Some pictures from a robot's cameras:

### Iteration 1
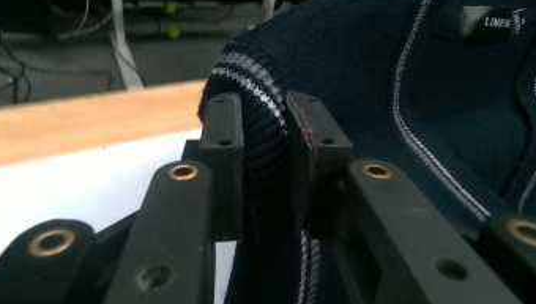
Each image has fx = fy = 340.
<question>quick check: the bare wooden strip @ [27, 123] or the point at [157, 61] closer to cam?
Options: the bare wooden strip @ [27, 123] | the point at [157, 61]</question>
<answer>the bare wooden strip @ [27, 123]</answer>
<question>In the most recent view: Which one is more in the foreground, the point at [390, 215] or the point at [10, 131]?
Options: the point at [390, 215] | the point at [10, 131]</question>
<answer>the point at [390, 215]</answer>
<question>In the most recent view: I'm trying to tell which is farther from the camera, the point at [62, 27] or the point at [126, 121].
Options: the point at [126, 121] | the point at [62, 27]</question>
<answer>the point at [62, 27]</answer>

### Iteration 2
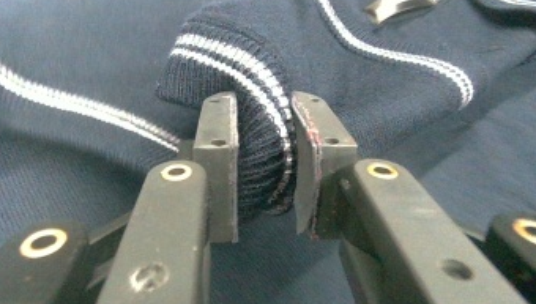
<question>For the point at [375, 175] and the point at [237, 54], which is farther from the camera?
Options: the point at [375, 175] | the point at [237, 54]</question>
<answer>the point at [237, 54]</answer>
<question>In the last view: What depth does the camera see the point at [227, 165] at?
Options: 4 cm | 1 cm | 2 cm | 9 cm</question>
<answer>9 cm</answer>
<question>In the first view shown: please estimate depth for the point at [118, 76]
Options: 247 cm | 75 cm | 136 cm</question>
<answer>136 cm</answer>
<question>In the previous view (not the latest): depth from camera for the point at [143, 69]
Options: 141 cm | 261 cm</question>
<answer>141 cm</answer>
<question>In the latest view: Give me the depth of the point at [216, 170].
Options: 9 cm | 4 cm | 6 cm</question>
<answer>9 cm</answer>
